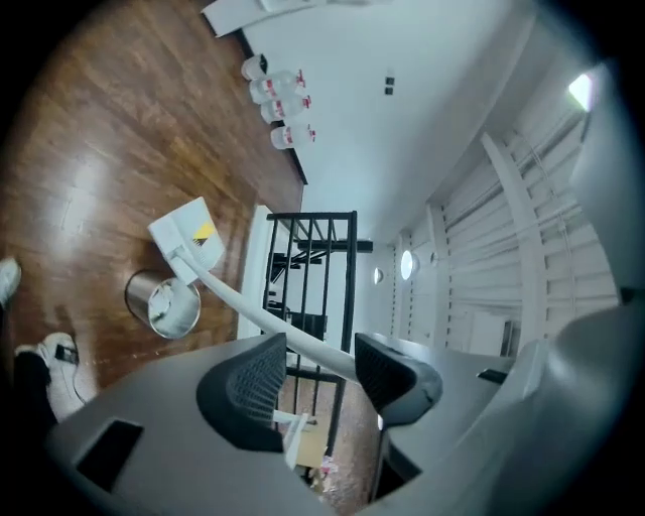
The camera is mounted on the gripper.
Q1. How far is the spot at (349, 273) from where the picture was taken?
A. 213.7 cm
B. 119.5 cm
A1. B.

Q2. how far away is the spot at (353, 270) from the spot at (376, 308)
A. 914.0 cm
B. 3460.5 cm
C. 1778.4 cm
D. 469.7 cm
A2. D.

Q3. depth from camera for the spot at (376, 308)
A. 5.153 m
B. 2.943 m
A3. A.

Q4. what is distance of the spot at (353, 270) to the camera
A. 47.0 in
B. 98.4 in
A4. A.

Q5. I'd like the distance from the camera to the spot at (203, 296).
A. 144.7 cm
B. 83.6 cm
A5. B.

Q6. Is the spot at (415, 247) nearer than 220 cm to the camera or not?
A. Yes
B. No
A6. B.

